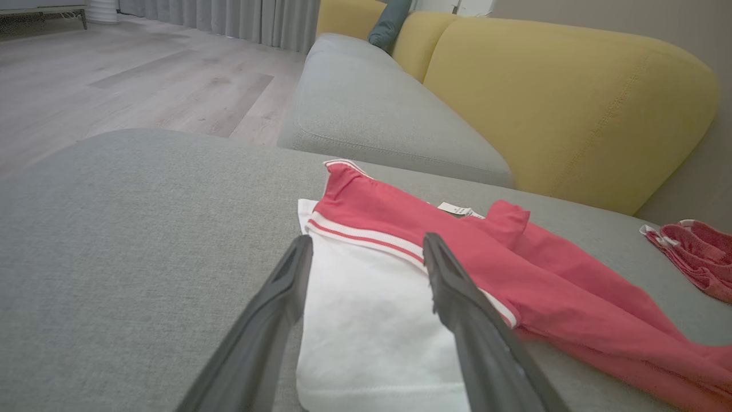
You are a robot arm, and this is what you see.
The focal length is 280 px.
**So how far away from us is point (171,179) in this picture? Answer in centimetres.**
27.0

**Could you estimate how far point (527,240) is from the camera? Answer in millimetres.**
263

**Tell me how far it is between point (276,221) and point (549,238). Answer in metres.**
0.260

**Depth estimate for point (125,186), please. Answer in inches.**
9.7

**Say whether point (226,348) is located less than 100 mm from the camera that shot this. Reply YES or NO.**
YES.

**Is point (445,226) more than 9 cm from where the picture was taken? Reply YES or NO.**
YES.

